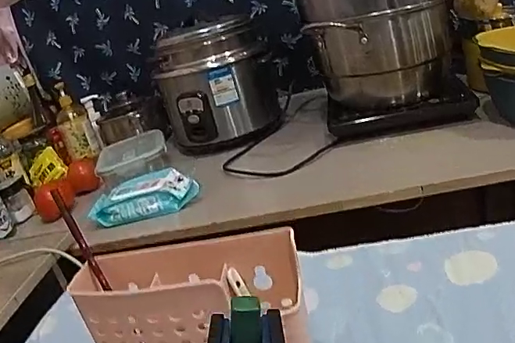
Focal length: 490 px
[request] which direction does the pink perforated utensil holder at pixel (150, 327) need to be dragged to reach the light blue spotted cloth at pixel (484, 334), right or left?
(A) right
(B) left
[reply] A
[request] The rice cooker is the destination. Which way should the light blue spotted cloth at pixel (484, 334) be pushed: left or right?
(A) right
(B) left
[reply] B
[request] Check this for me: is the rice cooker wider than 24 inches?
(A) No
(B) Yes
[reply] A
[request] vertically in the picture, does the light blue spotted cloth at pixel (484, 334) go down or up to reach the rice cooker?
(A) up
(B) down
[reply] A
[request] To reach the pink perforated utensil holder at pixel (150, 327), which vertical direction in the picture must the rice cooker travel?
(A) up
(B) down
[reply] B
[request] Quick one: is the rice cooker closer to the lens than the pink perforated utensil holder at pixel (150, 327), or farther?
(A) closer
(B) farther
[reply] B
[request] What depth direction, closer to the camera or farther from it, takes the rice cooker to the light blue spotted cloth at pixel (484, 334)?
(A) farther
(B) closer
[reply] B
